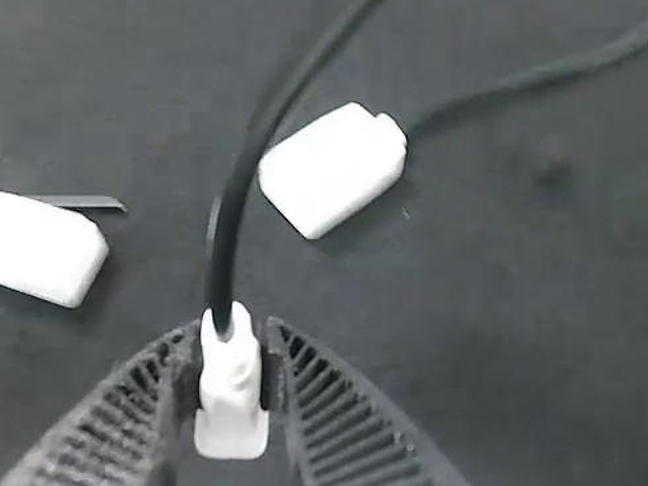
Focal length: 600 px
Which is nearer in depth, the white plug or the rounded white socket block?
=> the white plug
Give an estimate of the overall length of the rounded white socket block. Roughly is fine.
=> 56 mm
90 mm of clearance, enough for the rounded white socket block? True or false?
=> true
